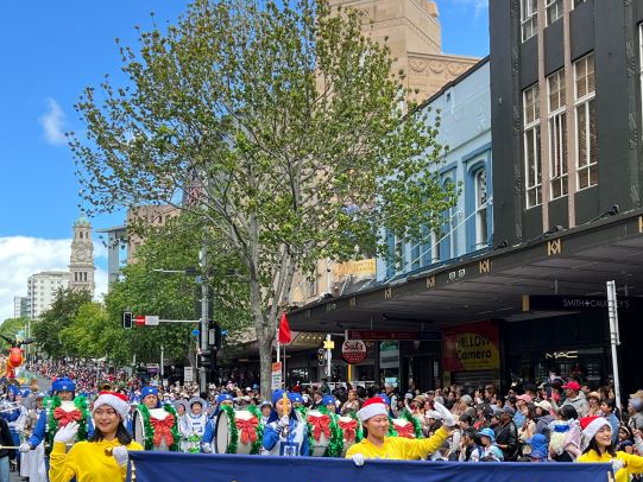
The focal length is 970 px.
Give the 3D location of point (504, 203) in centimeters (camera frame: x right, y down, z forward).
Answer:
(503, -102, 2666)

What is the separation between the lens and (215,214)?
28.3 metres

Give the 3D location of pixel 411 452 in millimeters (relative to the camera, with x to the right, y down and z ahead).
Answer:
(712, 1672, 7546)

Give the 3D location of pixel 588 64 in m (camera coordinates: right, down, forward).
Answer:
(6.43, -4.23, 23.49)

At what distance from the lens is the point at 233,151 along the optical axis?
26.5m

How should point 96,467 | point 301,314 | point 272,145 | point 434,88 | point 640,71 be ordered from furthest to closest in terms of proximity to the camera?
point 434,88 > point 301,314 > point 272,145 > point 640,71 > point 96,467

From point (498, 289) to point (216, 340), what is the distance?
41.5 feet

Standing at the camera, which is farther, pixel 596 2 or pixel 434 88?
pixel 434 88

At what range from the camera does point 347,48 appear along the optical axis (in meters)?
26.5

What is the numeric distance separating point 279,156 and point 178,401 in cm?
1197

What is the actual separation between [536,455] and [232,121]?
1550cm

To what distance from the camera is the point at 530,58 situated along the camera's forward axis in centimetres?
2598

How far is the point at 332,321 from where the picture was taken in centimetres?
3476

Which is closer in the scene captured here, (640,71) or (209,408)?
(209,408)

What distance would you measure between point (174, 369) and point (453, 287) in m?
52.9

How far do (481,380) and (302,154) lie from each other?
10.3 meters

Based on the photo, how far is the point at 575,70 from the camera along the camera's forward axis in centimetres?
2390

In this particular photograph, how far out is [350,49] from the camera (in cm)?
2658

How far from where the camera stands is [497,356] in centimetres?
3067

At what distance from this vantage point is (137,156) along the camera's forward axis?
2655cm

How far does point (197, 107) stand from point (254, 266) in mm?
4929

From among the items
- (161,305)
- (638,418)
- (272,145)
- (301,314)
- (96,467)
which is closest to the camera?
(96,467)

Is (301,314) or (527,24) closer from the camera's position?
(527,24)
